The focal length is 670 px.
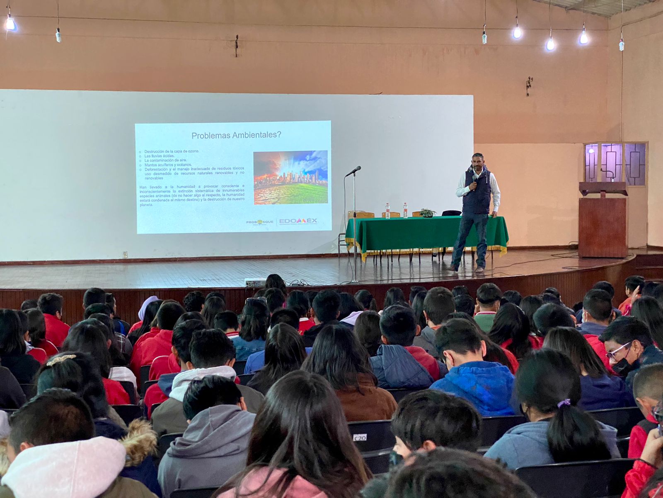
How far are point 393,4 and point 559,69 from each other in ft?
11.2

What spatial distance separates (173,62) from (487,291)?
854 centimetres

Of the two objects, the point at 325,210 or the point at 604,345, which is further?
the point at 325,210

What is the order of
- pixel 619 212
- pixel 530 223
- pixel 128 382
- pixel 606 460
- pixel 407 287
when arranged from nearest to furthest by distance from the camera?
pixel 606 460, pixel 128 382, pixel 407 287, pixel 619 212, pixel 530 223

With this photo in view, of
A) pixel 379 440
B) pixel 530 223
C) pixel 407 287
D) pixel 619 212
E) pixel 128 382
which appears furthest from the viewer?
pixel 530 223

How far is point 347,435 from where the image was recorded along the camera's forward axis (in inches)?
55.4

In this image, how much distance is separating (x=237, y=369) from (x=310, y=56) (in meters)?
9.25

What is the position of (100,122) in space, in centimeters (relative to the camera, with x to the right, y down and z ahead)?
(-362, -199, 1051)

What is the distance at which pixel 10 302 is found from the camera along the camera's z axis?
279 inches

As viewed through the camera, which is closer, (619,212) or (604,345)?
(604,345)

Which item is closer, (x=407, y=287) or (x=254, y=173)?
(x=407, y=287)

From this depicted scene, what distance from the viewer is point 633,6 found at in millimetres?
12008

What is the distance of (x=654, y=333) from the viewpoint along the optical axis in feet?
11.4

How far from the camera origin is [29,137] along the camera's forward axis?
33.9 feet

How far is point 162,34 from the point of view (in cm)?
1136

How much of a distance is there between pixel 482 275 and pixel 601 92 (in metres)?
7.01

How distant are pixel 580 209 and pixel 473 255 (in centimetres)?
239

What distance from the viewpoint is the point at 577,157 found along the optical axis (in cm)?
1247

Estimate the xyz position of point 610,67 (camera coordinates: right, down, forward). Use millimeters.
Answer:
(5337, -3470, 12766)

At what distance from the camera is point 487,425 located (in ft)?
7.35

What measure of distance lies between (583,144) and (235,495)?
40.8 feet

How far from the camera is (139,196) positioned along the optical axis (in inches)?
418

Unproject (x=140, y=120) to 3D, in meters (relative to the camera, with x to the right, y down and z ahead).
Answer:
(-3.03, -2.04, 10.58)
